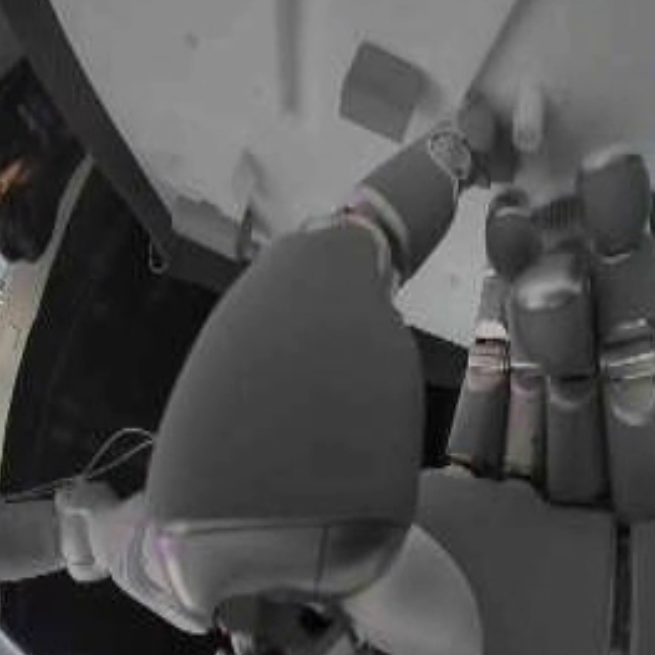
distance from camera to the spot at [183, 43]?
118 mm.
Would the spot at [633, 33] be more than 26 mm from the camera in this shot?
Yes.
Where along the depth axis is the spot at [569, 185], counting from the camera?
101 mm.
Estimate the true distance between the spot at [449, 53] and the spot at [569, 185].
67 mm.
